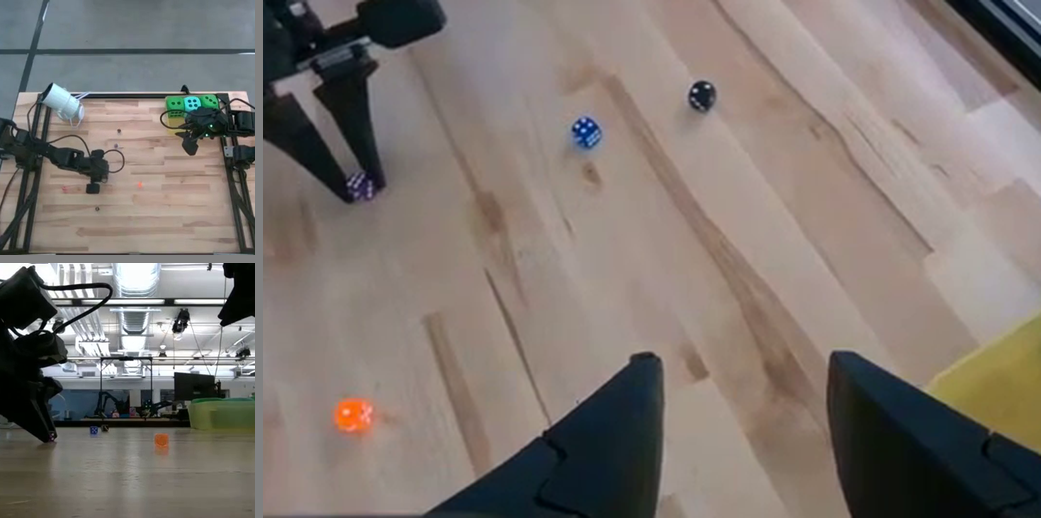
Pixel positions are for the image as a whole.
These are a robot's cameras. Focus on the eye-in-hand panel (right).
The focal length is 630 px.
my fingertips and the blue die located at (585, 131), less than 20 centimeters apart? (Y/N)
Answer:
N
